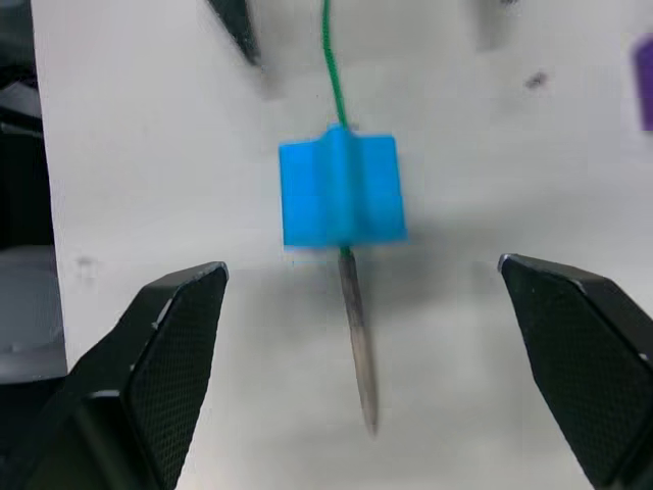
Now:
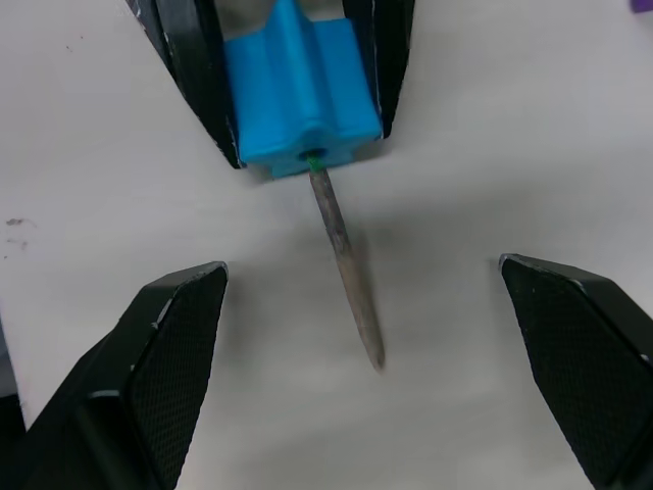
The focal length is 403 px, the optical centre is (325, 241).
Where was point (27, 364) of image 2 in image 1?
hidden
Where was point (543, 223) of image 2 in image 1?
hidden
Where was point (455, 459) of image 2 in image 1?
out of view
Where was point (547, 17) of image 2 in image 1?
[576, 113]
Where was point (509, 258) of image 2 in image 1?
on the gripper
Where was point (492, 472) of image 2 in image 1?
out of view
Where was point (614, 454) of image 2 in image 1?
on the gripper
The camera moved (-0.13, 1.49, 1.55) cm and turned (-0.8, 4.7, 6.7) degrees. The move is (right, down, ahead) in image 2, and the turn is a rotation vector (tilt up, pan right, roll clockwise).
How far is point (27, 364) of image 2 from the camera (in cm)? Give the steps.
In image 1: hidden, so can't triangulate
Depth by eye ≈ 10.7 cm
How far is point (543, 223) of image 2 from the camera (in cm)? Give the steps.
In image 1: hidden, so can't triangulate
Depth by eye ≈ 11.0 cm
